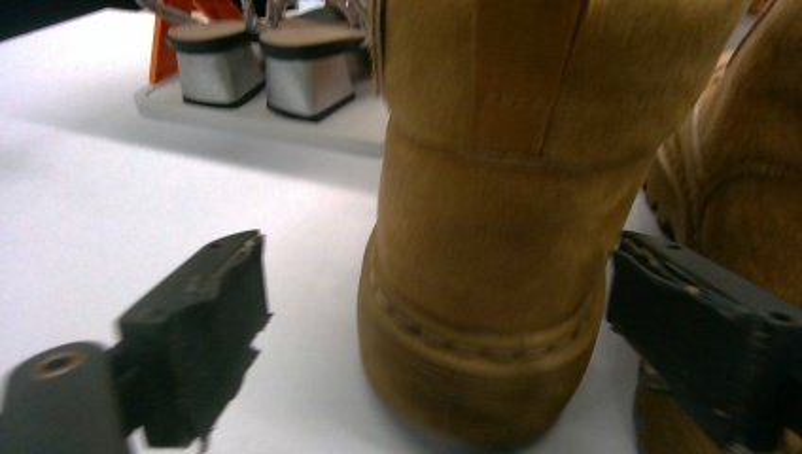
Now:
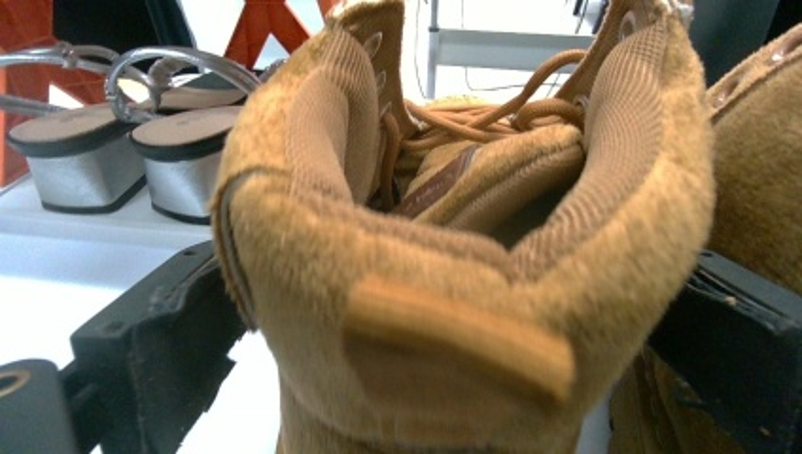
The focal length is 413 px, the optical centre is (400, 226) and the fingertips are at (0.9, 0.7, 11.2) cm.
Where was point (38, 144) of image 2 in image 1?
[187, 43]
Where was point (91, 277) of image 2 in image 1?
[219, 154]
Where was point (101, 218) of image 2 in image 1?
[226, 113]
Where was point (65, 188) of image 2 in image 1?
[202, 83]
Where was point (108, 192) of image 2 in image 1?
[234, 91]
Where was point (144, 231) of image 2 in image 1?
[260, 124]
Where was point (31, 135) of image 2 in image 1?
[182, 35]
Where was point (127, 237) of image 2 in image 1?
[246, 128]
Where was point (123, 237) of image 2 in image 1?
[243, 128]
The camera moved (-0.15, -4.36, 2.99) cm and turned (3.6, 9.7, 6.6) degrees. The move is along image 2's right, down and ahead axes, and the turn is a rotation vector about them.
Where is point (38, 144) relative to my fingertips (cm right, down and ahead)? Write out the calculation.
In image 1: (187, 43)
Lens distortion: small
With the camera's turn undone = (187, 43) rotated by (-3.6, -9.7, -6.6) degrees = (75, 86)
Shift in y = 86 - 144 = -58 px
Pixels from centre = 86 - 226 = -140 px
Depth = (focal length * move down - pixels from centre * move ahead) / shift = (413 * (-4.36) - (-140) * 2.99) / (-58) = (-1800.68 - (-418.6)) / (-58) = -1382.08 / (-58) = 23.8 cm
Right of the camera: about -21.1 cm
Down from the camera: about -4.8 cm
Offset = (right, down, depth) - fingertips = (-21.1, -4.8, 23.8) - (0.9, 0.7, 11.2) = (-22.0, -5.5, 12.6) cm
Between the fingers? no
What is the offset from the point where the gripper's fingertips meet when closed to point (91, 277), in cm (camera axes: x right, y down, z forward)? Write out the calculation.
In image 1: (219, 154)
Lens distortion: small
With the camera's turn undone = (219, 154) rotated by (-3.6, -9.7, -6.6) degrees = (124, 202)
Shift in y = 202 - 277 = -75 px
Pixels from centre = 202 - 226 = -24 px
Depth = (focal length * move down - pixels from centre * move ahead) / shift = (413 * (-4.36) - (-24) * 2.99) / (-75) = (-1800.68 - (-71.76)) / (-75) = -1728.92 / (-75) = 23.1 cm
Right of the camera: about -17.5 cm
Down from the camera: about 2.9 cm
Offset = (right, down, depth) - fingertips = (-17.5, 2.9, 23.1) - (0.9, 0.7, 11.2) = (-18.4, 2.2, 11.9) cm
Between the fingers? no
